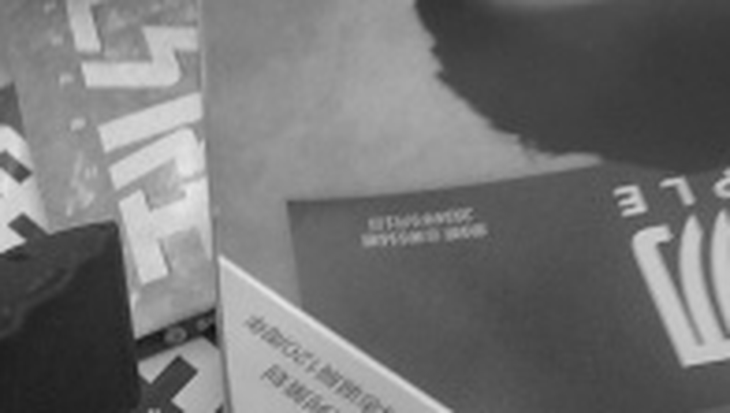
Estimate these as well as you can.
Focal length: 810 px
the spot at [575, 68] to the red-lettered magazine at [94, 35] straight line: 0.104 m
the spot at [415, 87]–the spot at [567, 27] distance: 0.036 m
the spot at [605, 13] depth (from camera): 0.167 m
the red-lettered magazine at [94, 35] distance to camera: 0.183 m
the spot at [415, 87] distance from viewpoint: 0.161 m
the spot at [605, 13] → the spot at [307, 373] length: 0.100 m
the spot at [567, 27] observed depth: 0.166 m
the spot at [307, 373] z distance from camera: 0.121 m
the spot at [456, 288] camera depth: 0.131 m
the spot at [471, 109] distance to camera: 0.156 m
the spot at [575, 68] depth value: 0.159 m
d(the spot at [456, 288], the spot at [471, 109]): 0.041 m
